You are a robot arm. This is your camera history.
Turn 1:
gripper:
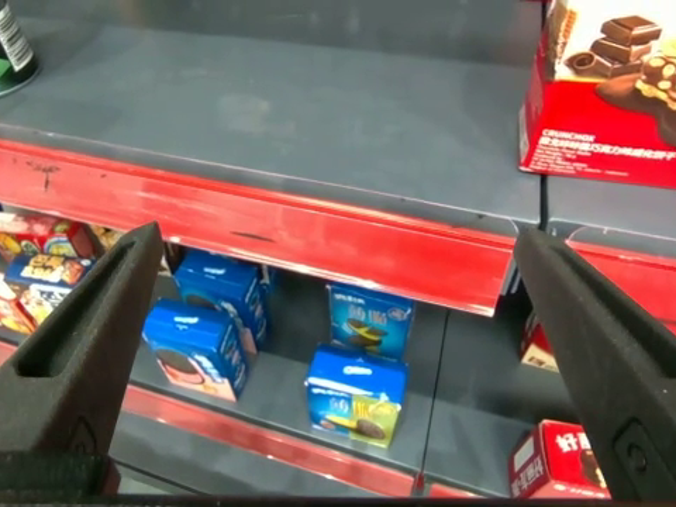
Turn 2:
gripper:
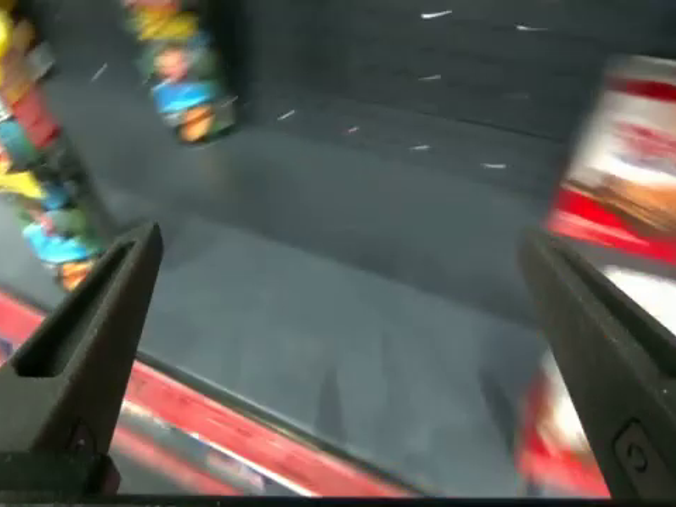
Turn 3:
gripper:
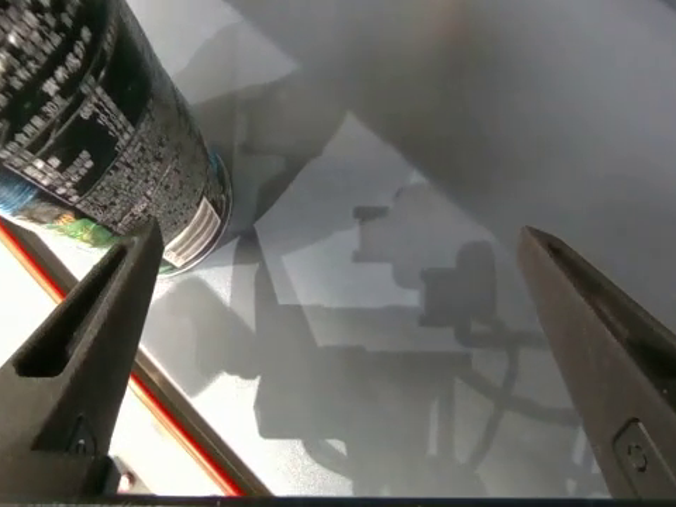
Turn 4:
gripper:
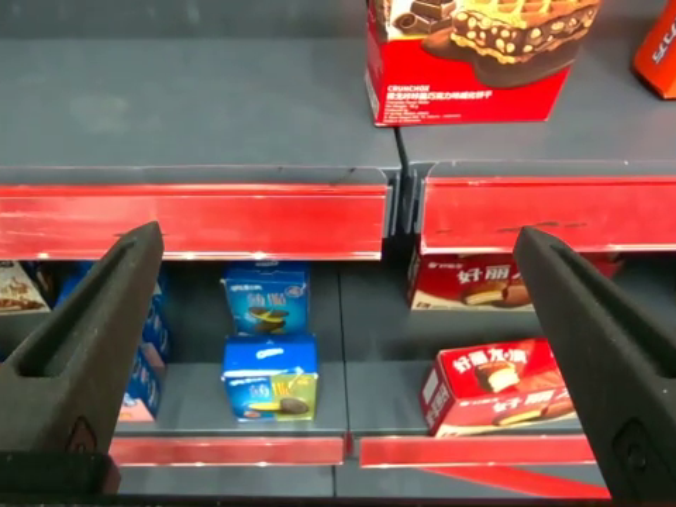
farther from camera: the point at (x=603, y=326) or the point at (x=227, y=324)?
the point at (x=227, y=324)

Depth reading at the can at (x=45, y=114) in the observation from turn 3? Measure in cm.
8.2cm

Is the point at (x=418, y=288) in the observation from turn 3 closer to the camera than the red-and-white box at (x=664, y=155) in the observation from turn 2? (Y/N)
Y

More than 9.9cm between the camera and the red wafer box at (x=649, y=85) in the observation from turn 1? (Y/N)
Y

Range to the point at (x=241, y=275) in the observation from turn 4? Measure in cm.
53.1cm

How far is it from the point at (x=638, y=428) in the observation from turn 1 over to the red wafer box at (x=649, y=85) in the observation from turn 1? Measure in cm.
15.8cm

